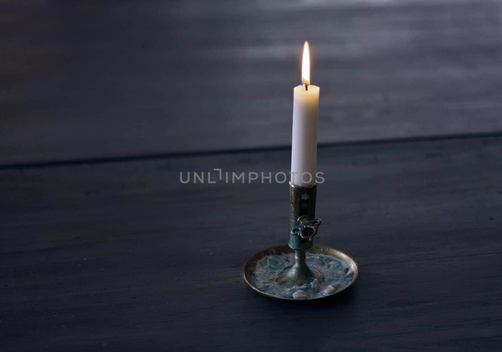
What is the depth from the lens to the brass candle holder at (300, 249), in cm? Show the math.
Edge pixels: (291, 183), (291, 300)
Real span parallel to the image plane ≈ 10.8 cm
Apparent span = 300 − 183 = 117 px
Focal length ≈ 1150 px
Distance = focal length × real span / apparent span = 1150 × 10.8 / 117 = 106.2 cm
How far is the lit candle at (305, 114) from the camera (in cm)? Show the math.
Edge pixels: (307, 41), (299, 187)
Real span parallel to the image plane ≈ 13.0 cm
Apparent span = √((307 − 299)² + (187 − 41)²) = 146 px
Distance = focal length × real span / apparent span = 1150 × 13.0 / 146 = 102.4 cm
